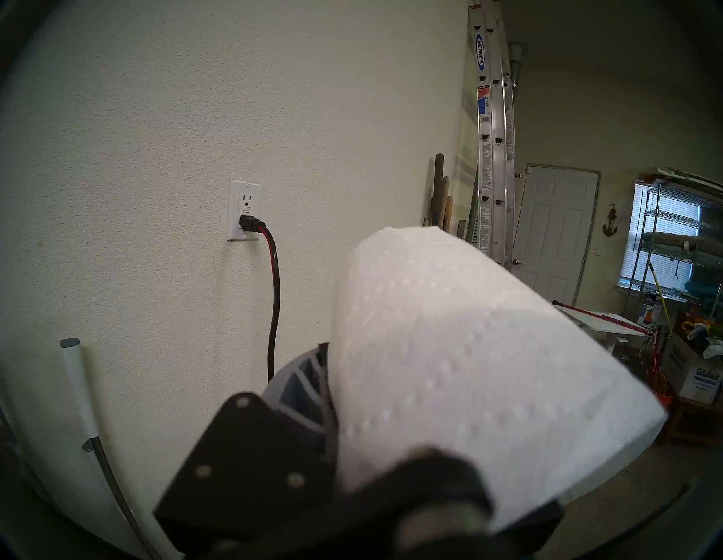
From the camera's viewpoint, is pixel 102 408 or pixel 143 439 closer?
pixel 102 408

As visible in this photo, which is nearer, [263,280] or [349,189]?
[263,280]

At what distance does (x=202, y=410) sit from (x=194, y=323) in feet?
0.651

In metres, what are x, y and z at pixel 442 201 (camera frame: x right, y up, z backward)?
(0.371, 0.319, -1.186)

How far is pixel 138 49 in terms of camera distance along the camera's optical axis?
0.297 metres

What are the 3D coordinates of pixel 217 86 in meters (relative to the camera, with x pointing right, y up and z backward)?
(-0.237, 0.318, -0.416)

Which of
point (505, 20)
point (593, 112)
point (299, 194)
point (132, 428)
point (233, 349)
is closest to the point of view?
point (132, 428)

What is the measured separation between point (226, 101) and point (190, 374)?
0.506 m

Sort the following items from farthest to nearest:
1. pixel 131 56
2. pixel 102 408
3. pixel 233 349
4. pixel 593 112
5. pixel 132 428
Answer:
pixel 593 112 → pixel 233 349 → pixel 132 428 → pixel 102 408 → pixel 131 56

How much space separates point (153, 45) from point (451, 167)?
1326mm

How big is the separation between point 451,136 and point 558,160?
255.9 centimetres

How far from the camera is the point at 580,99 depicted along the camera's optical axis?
8.394 feet

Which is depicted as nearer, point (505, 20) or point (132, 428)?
point (132, 428)

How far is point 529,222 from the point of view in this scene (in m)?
3.198

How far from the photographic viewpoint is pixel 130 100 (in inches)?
12.44

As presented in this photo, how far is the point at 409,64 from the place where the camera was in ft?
2.824

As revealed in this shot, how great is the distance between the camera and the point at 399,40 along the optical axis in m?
0.786

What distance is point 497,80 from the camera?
121.8cm

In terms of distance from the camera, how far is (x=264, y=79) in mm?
480

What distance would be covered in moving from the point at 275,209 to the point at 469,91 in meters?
1.426

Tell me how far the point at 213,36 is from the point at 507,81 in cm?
151.1

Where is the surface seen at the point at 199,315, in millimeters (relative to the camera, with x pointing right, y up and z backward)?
(-293, -76, -489)

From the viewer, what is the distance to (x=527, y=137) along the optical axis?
302.0 centimetres
